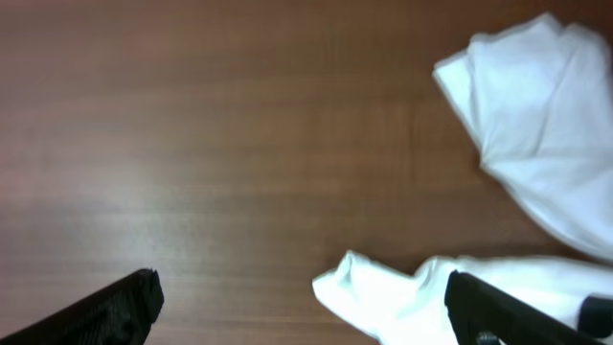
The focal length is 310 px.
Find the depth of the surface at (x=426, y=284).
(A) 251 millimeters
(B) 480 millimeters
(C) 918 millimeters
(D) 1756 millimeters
A
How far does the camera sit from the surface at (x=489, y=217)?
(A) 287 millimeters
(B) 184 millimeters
A
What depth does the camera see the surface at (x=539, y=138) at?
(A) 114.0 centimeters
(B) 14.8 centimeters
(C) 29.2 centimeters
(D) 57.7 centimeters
C
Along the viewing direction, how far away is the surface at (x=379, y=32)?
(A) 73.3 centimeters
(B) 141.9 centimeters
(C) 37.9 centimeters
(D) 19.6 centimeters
C
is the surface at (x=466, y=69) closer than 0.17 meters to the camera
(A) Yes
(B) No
B
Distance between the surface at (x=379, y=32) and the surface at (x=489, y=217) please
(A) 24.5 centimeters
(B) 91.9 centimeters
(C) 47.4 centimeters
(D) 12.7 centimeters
A
